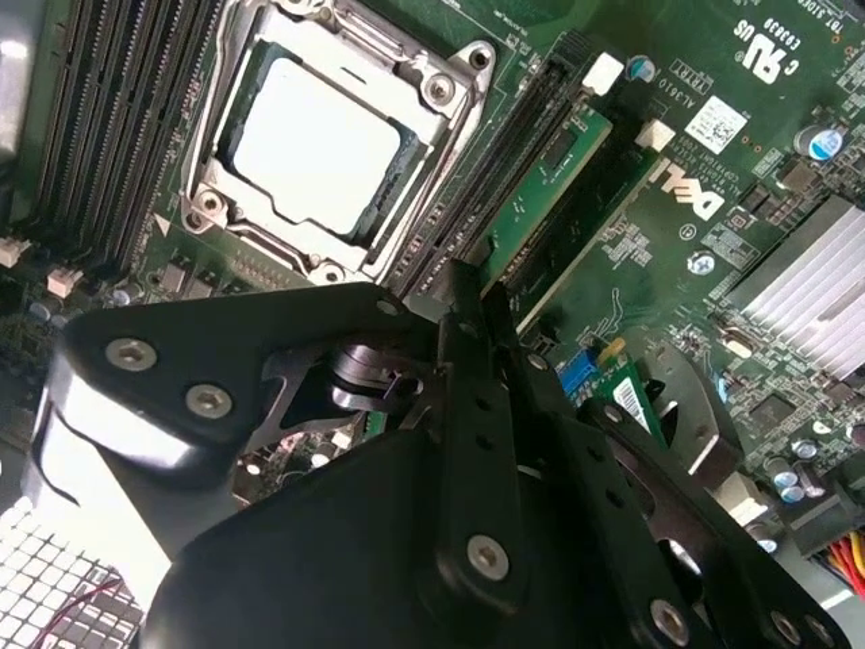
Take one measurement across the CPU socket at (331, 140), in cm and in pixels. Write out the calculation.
True size ≈ 7.7 cm
Edges: (205, 101), (446, 177)
Size in the image = √((446 - 205)² + (177 - 101)²) = 253 px
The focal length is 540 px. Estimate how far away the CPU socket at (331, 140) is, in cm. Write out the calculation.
Distance = focal length × true size / size in the image = 540 × 7.7 / 253 = 16.4 cm
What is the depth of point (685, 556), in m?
0.099
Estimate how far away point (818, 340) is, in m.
0.165
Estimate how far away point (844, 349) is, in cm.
16.7
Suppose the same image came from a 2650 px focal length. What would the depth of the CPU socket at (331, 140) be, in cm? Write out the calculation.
Distance = focal length × true size / size in the image = 2650 × 7.7 / 253 = 80.7 cm
